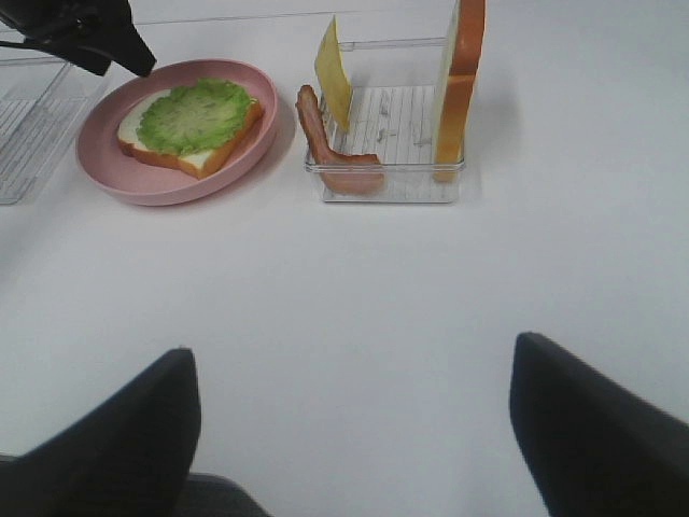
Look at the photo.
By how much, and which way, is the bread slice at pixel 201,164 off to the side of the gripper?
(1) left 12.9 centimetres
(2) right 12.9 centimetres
(1) left 12.9 centimetres
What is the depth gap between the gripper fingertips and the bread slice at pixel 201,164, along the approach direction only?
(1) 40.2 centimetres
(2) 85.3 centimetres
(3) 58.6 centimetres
(1) 40.2 centimetres
